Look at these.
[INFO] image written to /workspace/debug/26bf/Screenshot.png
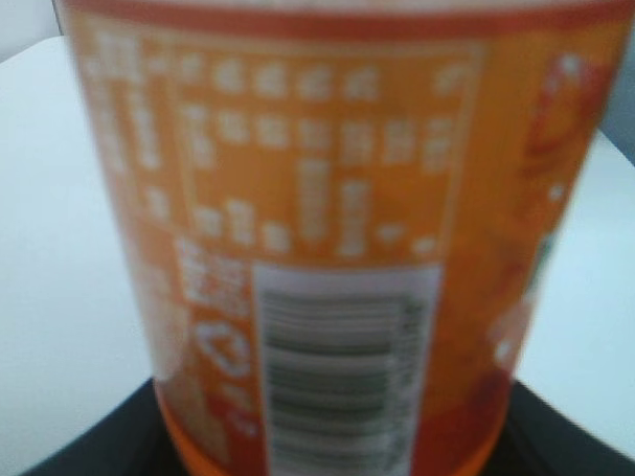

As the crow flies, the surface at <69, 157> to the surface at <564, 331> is 314 millimeters.
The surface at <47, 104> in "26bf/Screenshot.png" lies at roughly 416 millimeters from the camera.
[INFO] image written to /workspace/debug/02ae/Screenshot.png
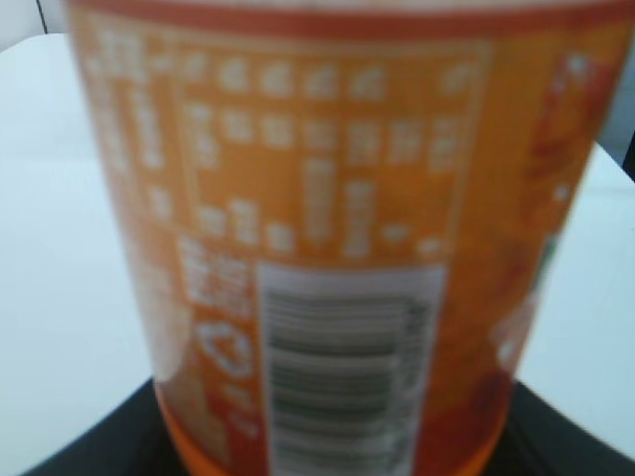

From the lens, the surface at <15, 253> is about 267 millimeters away.
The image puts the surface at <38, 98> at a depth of 419 millimeters.
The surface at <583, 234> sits 283 millimeters from the camera.
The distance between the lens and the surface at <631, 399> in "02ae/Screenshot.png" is 199 millimeters.
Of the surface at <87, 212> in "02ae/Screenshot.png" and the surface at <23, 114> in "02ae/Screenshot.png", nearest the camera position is the surface at <87, 212> in "02ae/Screenshot.png".
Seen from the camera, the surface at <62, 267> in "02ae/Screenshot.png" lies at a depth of 259 millimeters.
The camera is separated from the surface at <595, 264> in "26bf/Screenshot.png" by 262 millimeters.
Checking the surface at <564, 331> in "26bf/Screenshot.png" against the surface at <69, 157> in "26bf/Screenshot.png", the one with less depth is the surface at <564, 331> in "26bf/Screenshot.png".
